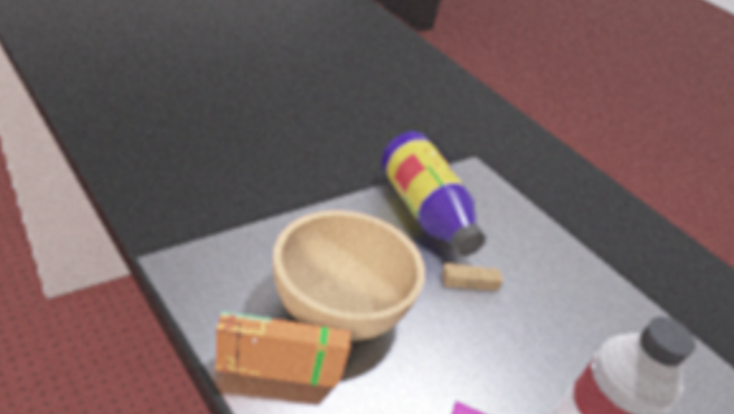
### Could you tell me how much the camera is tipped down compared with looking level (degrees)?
38 deg

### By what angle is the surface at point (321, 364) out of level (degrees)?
90 deg

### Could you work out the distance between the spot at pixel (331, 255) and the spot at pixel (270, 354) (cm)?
12.3 centimetres

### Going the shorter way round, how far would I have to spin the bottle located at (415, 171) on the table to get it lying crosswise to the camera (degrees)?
66 deg

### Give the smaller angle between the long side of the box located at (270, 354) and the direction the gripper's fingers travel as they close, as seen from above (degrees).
2 deg

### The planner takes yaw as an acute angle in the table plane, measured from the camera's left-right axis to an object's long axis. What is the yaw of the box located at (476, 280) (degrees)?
4 deg

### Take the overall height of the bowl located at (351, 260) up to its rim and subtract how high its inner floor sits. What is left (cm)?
5.1 centimetres

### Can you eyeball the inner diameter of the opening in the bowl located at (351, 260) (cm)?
10.5 centimetres

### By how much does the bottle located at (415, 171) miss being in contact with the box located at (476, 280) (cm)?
1.0 centimetres

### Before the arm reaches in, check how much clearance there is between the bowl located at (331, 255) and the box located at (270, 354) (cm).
0.6 centimetres

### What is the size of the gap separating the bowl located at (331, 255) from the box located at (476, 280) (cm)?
5.1 centimetres

